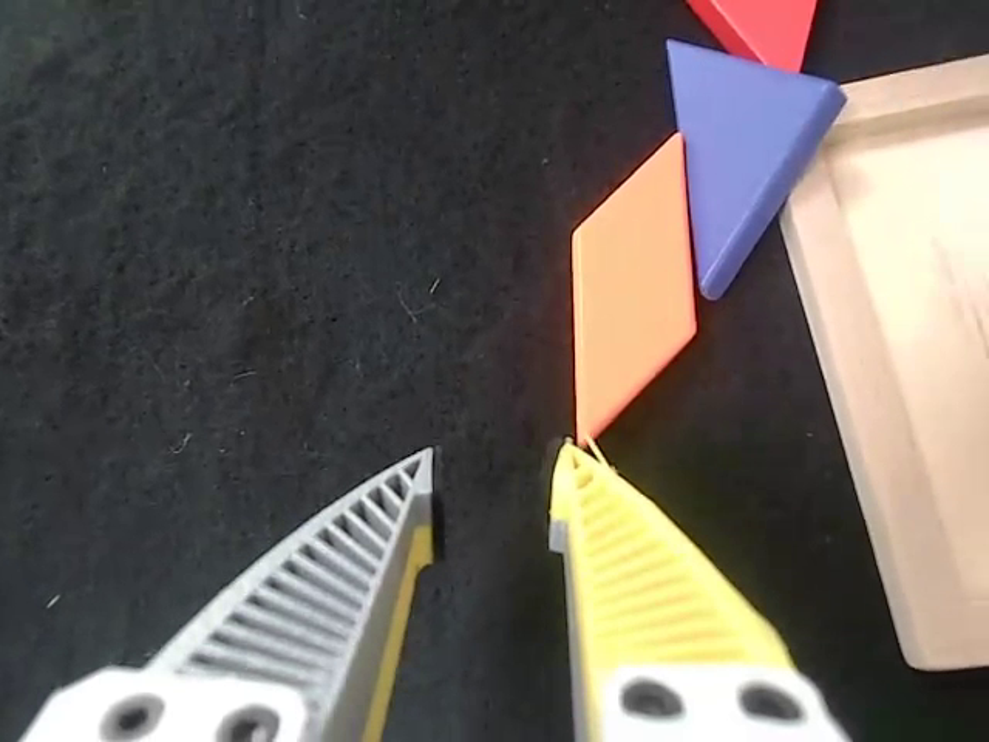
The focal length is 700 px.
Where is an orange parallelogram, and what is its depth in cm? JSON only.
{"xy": [634, 274], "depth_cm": 14.7}
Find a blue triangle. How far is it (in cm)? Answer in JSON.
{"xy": [753, 122], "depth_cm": 14.3}
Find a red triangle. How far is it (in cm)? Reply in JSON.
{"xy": [767, 31], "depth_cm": 15.9}
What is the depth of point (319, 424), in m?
0.16
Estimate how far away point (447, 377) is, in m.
0.16
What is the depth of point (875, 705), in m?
0.13
